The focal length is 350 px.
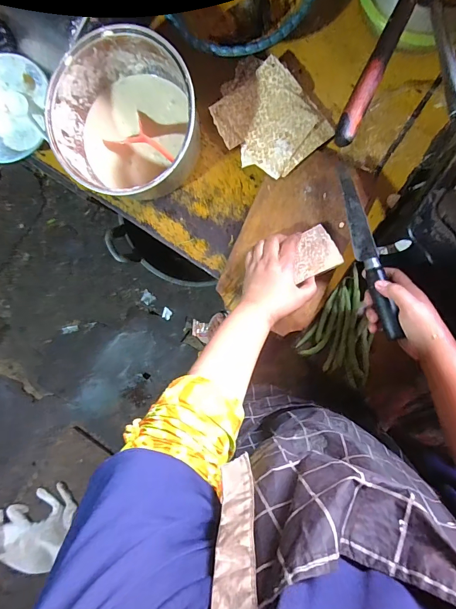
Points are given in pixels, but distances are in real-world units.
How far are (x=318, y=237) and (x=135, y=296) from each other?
2.851 feet

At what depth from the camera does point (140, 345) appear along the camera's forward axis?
4.135 feet

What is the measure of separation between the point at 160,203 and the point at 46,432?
44.94 inches

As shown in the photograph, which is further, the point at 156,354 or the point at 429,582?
the point at 156,354

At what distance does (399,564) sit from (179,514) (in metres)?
0.15

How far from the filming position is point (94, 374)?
1256 millimetres

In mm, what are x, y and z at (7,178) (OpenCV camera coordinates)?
(-794, -454, 1264)

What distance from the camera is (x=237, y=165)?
55.3cm

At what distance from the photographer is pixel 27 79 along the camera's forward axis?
55.5cm

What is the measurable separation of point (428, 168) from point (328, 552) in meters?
0.52

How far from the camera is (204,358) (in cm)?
40.6

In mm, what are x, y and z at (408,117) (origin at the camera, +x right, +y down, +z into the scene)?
(265, -275, 517)

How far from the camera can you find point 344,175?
1.612ft

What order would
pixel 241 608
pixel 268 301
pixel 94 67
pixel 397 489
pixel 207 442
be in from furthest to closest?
pixel 94 67 > pixel 268 301 > pixel 207 442 > pixel 397 489 > pixel 241 608

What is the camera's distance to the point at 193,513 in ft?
0.89

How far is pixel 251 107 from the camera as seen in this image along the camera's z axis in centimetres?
52.4

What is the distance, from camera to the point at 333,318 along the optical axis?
56.1 cm

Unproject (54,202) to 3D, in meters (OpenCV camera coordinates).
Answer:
(-0.607, -0.358, 1.231)

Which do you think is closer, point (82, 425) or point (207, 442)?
point (207, 442)

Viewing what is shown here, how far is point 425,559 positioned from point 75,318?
129.2 centimetres

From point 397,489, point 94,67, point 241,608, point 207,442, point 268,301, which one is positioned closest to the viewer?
point 241,608

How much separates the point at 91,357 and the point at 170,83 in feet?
3.18

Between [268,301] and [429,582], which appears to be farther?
[268,301]
